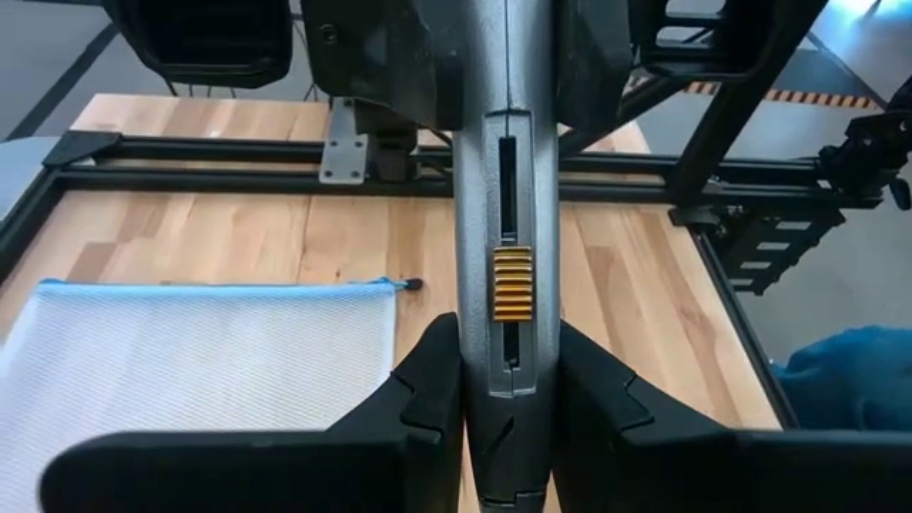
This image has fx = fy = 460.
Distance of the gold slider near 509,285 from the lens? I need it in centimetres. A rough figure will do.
Looks like 8 cm.
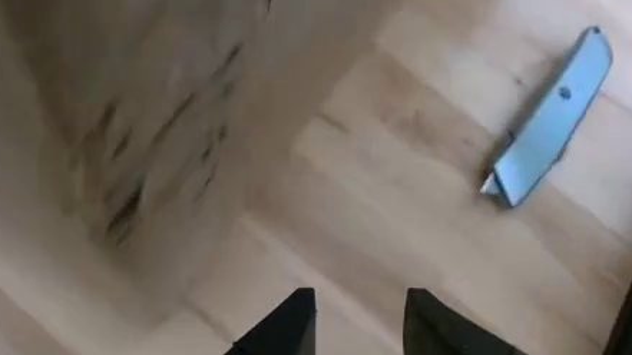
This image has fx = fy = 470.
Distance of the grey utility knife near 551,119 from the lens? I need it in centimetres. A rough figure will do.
Looks like 26 cm.
